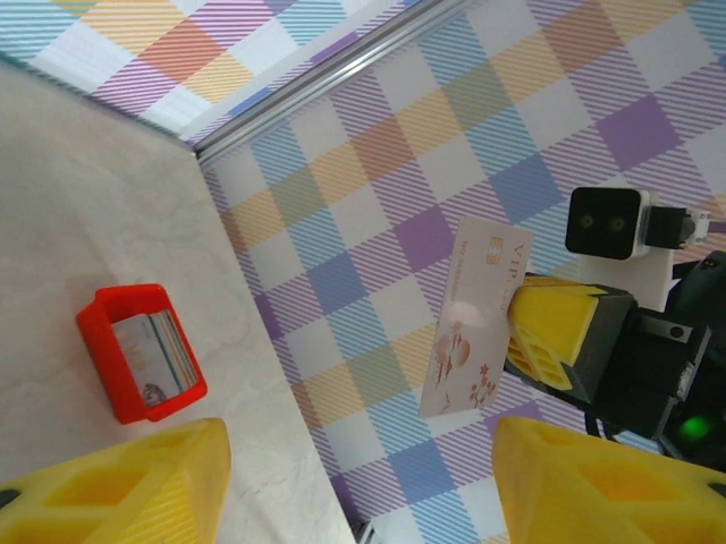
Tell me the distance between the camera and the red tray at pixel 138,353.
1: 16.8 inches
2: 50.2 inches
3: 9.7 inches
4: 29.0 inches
1: 16.8 inches

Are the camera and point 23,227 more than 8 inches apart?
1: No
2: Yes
2: Yes

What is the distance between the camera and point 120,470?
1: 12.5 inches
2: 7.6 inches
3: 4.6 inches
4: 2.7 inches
4: 2.7 inches

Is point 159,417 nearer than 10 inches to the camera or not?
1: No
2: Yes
1: No

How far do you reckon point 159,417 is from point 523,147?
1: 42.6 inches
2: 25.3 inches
2: 25.3 inches

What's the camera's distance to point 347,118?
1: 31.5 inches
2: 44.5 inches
1: 31.5 inches

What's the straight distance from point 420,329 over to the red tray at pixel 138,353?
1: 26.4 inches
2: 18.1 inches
2: 18.1 inches

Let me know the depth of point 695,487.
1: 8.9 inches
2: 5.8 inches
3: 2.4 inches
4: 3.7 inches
3: 2.4 inches

